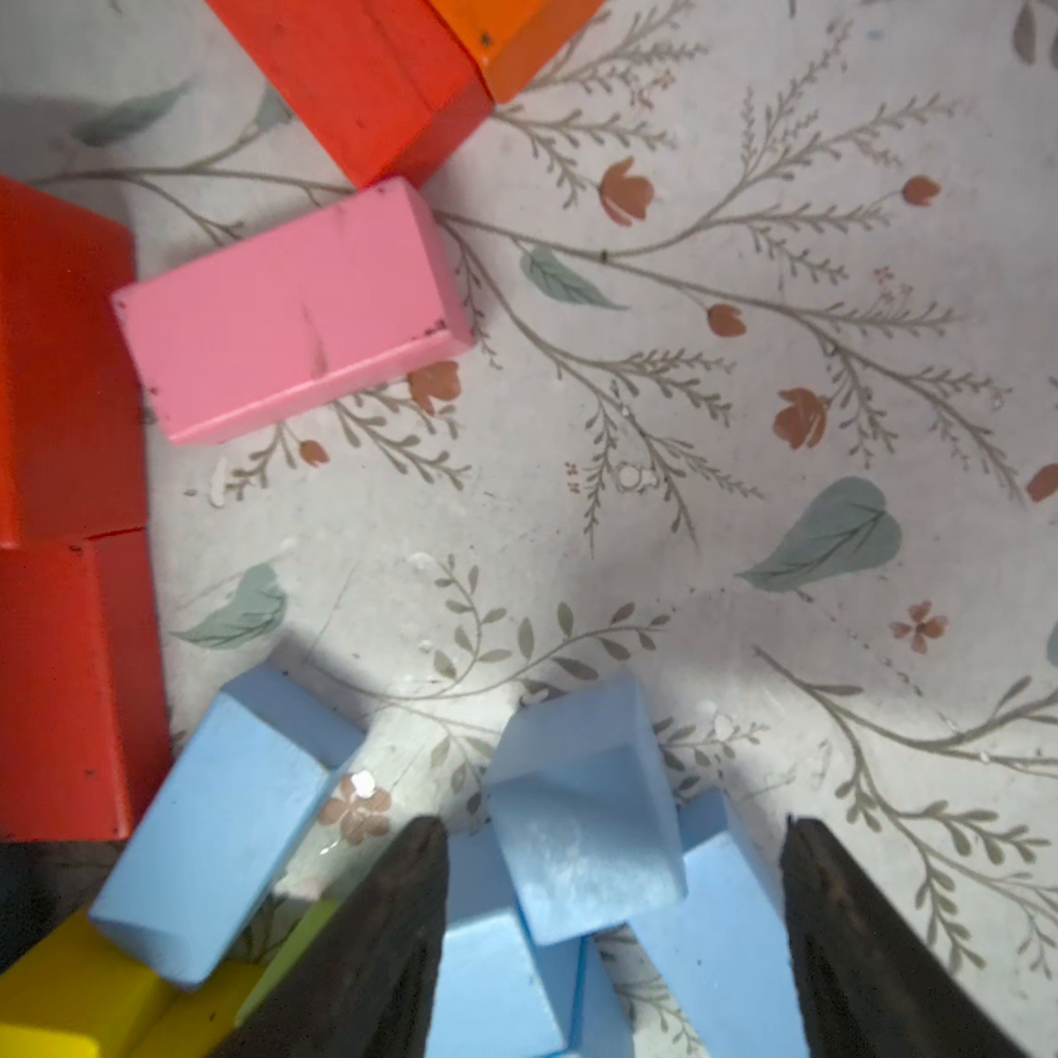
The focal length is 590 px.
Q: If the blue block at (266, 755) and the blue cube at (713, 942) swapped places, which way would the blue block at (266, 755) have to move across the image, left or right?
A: right
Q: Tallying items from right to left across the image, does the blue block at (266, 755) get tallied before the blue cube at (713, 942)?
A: no
